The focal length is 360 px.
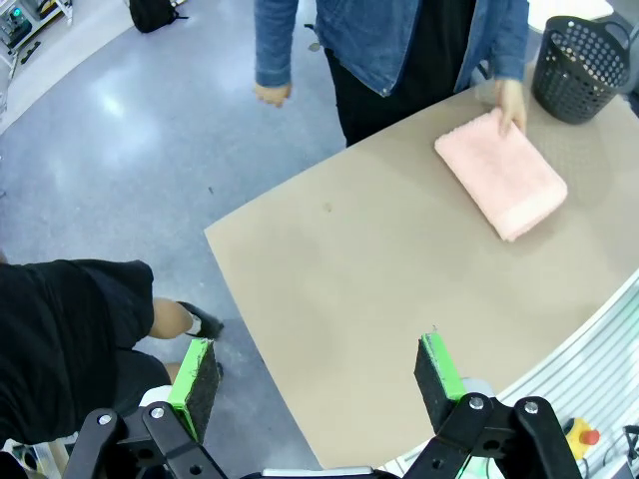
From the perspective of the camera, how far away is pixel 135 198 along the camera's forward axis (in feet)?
6.263

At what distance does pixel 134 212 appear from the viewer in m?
1.880

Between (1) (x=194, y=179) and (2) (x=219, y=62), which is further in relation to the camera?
(2) (x=219, y=62)

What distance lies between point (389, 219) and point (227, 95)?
1723 millimetres

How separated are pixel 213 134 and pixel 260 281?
1509mm

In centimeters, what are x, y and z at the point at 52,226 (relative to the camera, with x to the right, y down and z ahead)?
(-179.1, -12.7, 197.2)

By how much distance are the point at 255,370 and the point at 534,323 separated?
1238 millimetres

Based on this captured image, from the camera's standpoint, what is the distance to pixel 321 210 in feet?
2.442

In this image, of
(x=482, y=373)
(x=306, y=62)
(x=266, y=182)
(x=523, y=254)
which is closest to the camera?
(x=482, y=373)

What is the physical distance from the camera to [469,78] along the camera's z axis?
2.494 feet

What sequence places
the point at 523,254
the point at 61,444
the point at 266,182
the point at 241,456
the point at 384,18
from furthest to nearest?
1. the point at 266,182
2. the point at 241,456
3. the point at 61,444
4. the point at 523,254
5. the point at 384,18

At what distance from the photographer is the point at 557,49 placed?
57.3 centimetres

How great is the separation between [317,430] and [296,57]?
2.107m

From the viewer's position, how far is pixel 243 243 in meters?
0.746

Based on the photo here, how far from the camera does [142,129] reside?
6.782 ft

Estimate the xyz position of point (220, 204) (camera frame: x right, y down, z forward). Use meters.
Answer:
(-0.506, -0.210, 1.808)

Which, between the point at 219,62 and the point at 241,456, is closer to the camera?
the point at 241,456

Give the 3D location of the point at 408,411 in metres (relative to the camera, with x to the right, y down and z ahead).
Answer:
(0.166, 0.306, 0.604)

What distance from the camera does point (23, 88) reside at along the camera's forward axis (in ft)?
8.629

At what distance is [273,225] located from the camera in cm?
74.9

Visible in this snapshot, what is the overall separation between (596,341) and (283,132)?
5.626ft

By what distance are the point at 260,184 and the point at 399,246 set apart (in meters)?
1.241

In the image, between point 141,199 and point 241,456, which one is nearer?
point 241,456
